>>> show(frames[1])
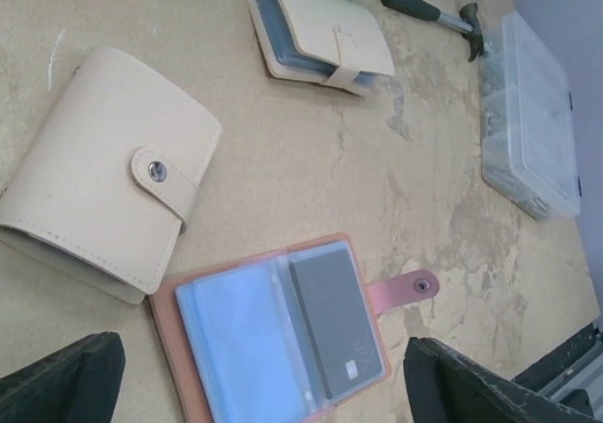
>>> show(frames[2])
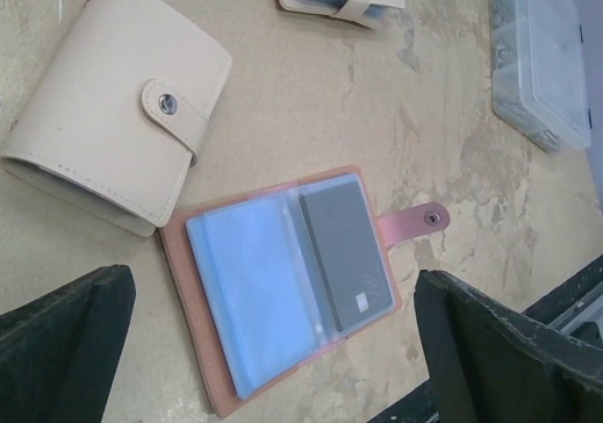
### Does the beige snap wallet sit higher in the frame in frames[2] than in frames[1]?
yes

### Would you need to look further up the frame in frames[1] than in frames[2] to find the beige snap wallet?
no

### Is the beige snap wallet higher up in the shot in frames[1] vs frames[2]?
no

